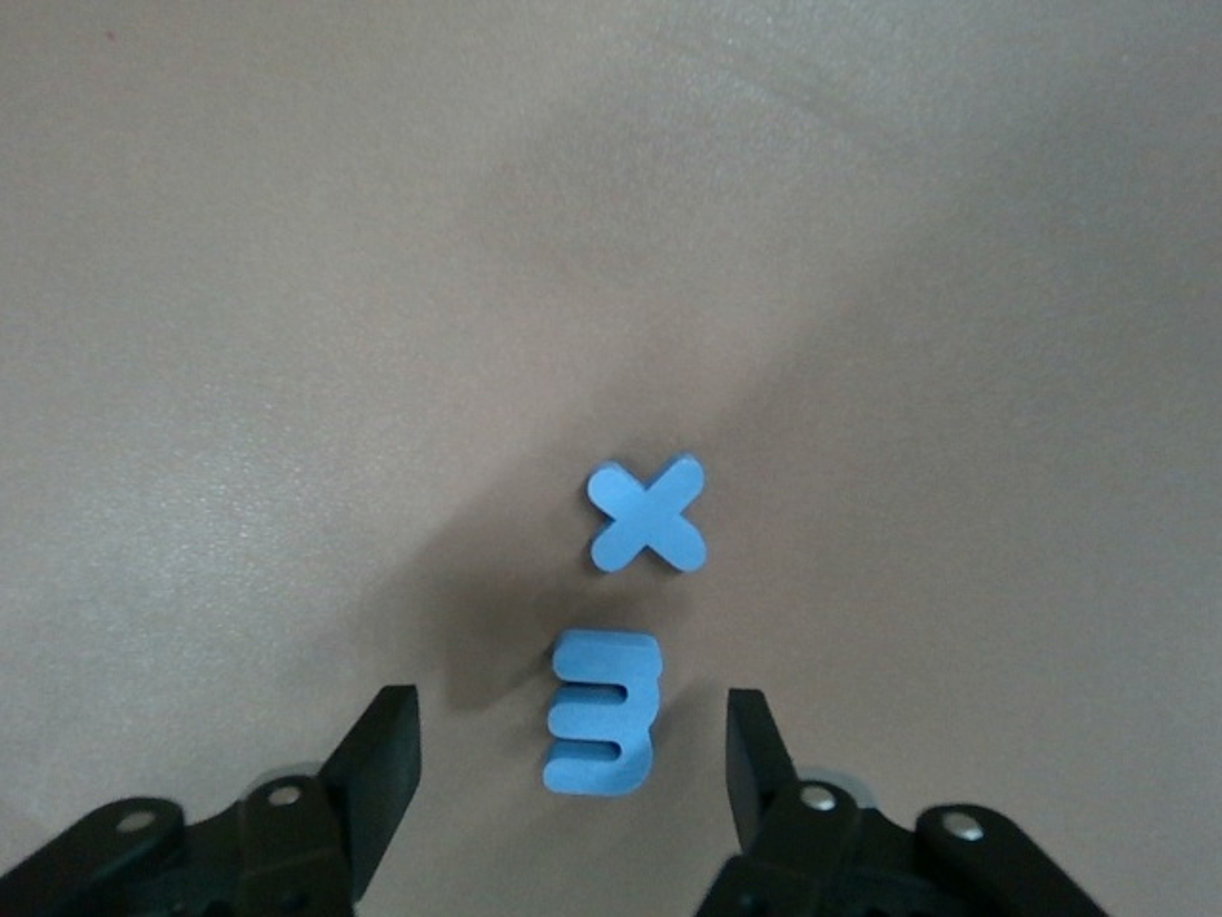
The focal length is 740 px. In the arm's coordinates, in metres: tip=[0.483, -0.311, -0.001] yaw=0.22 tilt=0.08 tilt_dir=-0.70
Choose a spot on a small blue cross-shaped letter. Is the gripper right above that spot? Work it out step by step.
Small blue cross-shaped letter: at (646, 511)
Spot straight below the gripper: (570, 746)
Error right in the picture ≈ 0.017 m
Error up in the picture ≈ 0.054 m
Picture right, in the arm's axes = (cos(yaw), sin(yaw)) = (cos(0.22), sin(0.22)) = (0.976, 0.218)
Picture up, in the arm's axes = (-sin(yaw), cos(yaw)) = (-0.218, 0.976)
Move = error right × picture right + error up × picture up = 0.017 × (0.976, 0.218) + 0.054 × (-0.218, 0.976) = (0.005, 0.056) m
Target = tip + move = (0.483, -0.311) + (0.005, 0.056) = (0.488, -0.255) m
Distance to move = √(0.005² + 0.056²) = 0.056 m
Lined up (within 0.02 m)? 0.056 ≥ 0.02, so no
